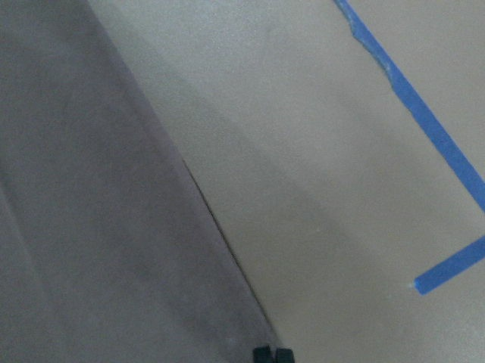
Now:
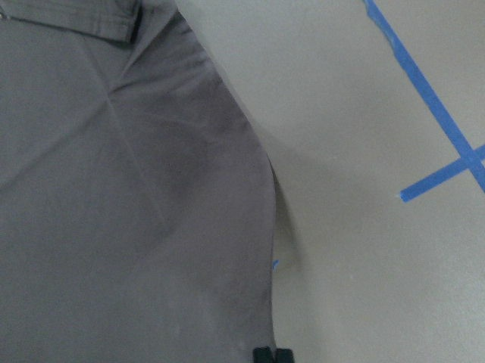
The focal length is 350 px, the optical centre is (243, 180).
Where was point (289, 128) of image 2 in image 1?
[252, 189]
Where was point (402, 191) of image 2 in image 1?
[417, 279]
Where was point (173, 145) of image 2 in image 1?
[83, 216]
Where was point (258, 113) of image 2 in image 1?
[207, 167]
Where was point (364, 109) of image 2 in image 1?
[357, 161]
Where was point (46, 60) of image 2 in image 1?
out of view
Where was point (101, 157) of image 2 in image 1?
out of view
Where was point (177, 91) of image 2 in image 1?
[91, 138]
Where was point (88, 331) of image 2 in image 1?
out of view
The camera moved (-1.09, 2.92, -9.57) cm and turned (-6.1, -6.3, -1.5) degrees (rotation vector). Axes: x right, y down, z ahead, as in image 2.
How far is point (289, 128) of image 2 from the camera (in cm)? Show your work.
Same point in image 1: (252, 189)
Lens distortion: small
Without the rotation = (252, 189) rotated by (6.1, 6.3, 1.5) degrees = (291, 152)
Parallax in y = 152 - 128 = 24 px
Pixels from centre = 152 - 180 = -28 px
Depth = (focal length × move down - pixels from centre × move ahead) / parallax = (350 × 2.92 - (-28) × (-9.57)) / 24 = (1022 - 267.96) / 24 = 754.04 / 24 = 31.4 cm
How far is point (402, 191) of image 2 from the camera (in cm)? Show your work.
Same point in image 1: (417, 279)
Lens distortion: small
Without the rotation = (417, 279) rotated by (6.1, 6.3, 1.5) degrees = (460, 250)
Parallax in y = 250 - 191 = 59 px
Pixels from centre = 250 - 180 = 70 px
Depth = (focal length × move down - pixels from centre × move ahead) / parallax = (350 × 2.92 - 70 × (-9.57)) / 59 = (1022 - (-669.9)) / 59 = 1691.9 / 59 = 28.7 cm
